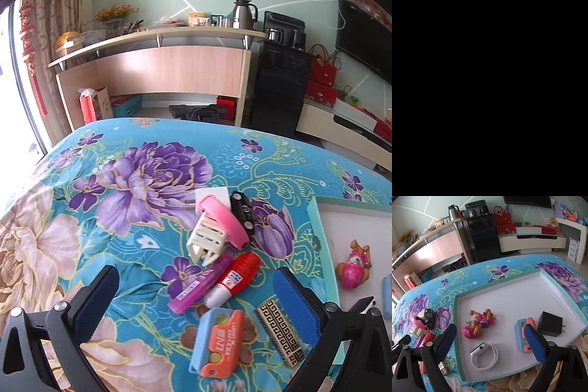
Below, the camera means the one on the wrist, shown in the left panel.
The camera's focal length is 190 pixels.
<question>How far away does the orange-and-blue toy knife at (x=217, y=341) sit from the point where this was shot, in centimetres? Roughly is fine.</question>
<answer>The orange-and-blue toy knife at (x=217, y=341) sits about 12 centimetres away.</answer>
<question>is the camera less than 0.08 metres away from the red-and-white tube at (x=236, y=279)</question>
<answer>No.</answer>
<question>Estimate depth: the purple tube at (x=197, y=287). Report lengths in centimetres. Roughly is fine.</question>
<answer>Maybe 16 centimetres.</answer>
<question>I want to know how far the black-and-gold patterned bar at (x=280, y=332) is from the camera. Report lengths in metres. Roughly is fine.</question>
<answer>Estimated at 0.13 metres.</answer>
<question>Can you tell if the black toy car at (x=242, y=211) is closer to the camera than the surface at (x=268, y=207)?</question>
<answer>Yes.</answer>
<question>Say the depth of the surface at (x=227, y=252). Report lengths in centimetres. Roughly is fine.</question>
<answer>The depth is 21 centimetres.</answer>
